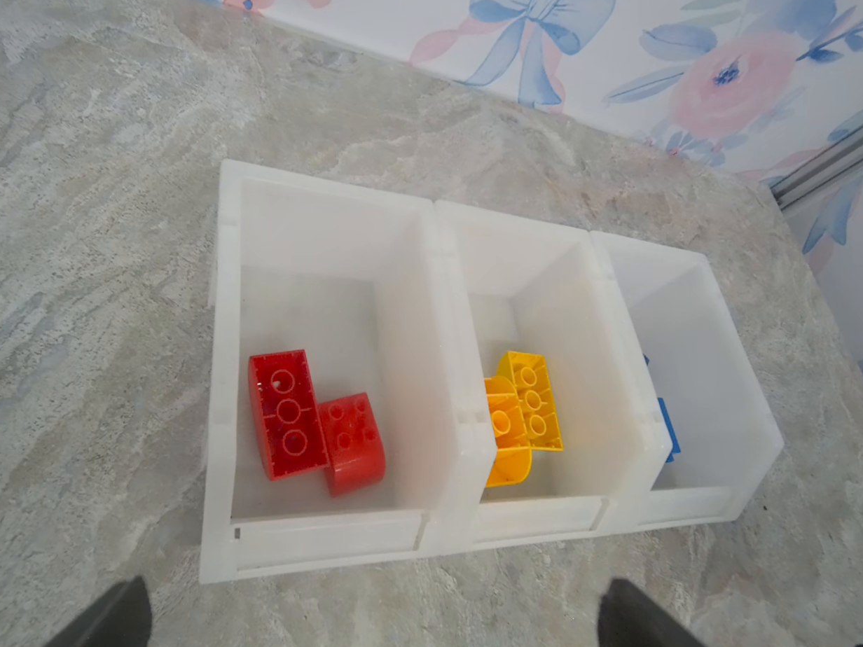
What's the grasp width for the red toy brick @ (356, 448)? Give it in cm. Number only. 3.0
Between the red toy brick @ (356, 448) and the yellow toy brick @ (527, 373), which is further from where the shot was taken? yellow toy brick
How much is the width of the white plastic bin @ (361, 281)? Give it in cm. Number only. 12.9
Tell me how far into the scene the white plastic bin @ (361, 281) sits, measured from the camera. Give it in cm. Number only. 33.1
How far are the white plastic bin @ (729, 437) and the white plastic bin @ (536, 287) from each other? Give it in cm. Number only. 16.4
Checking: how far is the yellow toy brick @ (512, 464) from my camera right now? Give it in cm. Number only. 27.6
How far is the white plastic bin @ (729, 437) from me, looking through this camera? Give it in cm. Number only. 32.9
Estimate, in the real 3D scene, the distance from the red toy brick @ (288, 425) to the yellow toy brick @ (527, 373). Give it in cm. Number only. 17.0
